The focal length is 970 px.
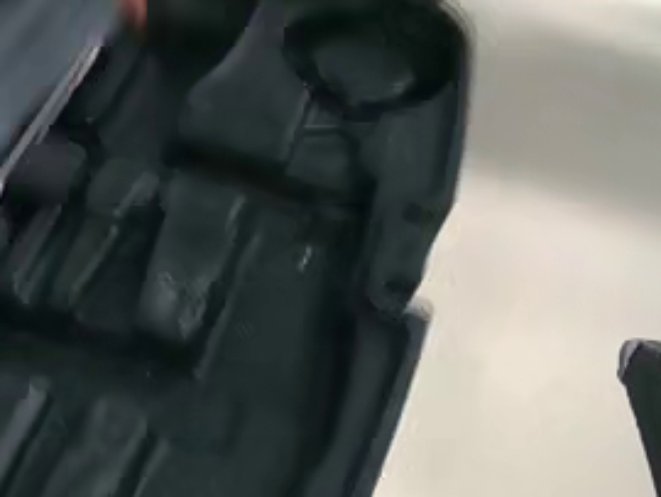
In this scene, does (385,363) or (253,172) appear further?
(253,172)

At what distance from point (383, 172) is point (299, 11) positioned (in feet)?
0.250

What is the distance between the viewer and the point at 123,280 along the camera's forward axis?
0.809 feet

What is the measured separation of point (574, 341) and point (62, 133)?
0.515ft

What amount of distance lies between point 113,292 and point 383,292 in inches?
2.68

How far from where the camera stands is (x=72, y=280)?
0.242 metres

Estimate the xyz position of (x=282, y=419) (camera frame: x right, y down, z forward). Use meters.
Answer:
(-0.011, 0.041, 0.227)

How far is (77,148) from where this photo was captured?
27.1 centimetres

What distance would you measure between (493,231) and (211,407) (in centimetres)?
11.4

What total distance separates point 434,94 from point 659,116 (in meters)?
0.090

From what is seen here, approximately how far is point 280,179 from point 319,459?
0.311 feet

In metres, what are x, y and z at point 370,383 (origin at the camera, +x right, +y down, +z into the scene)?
(0.009, 0.032, 0.230)

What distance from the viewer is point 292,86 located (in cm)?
30.2

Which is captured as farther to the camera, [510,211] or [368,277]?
[510,211]

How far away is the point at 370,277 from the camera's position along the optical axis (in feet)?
0.818

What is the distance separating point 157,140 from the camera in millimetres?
285

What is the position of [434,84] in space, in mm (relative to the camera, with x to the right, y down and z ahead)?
(32, -51, 315)

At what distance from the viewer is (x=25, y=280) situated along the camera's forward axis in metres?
0.239

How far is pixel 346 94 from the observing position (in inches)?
12.17

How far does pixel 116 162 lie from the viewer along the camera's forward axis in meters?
0.267
